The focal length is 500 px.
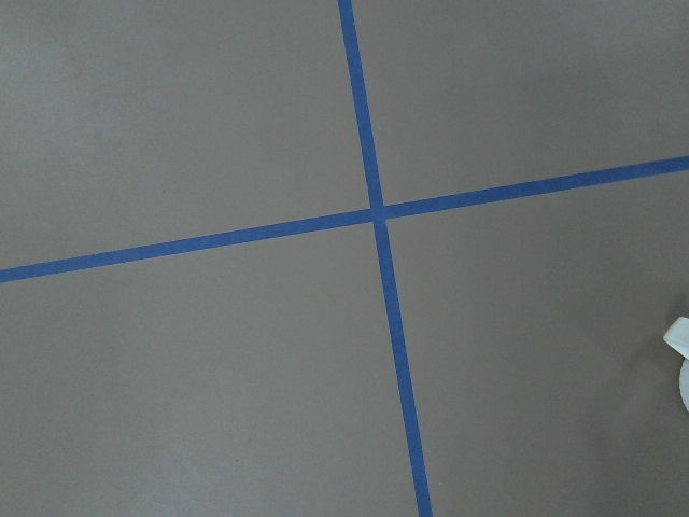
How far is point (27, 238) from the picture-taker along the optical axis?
0.39 metres

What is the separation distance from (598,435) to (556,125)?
225 mm

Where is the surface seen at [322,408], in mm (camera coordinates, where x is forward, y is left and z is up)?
(372, 16, -110)

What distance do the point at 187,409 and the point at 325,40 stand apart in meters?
0.30

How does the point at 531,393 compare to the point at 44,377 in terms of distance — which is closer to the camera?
the point at 531,393

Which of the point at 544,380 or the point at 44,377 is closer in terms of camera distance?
the point at 544,380

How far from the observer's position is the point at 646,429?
13.98 inches

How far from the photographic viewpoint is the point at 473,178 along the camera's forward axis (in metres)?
0.36

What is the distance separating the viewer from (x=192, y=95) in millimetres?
381

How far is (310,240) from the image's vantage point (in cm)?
37.3

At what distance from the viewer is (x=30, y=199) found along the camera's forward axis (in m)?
0.39

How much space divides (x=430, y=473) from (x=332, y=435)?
0.08 metres

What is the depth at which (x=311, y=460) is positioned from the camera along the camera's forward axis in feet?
1.22

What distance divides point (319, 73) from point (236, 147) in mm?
83

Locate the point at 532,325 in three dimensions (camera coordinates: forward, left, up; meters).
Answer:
(0.361, -0.136, -0.047)

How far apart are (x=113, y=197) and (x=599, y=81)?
0.37 meters

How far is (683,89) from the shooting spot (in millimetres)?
355

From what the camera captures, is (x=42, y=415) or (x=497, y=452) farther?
(x=42, y=415)

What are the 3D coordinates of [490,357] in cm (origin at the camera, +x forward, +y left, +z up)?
(36.3, -10.6, -7.0)

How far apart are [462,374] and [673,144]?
0.731 ft

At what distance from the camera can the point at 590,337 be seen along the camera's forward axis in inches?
14.10
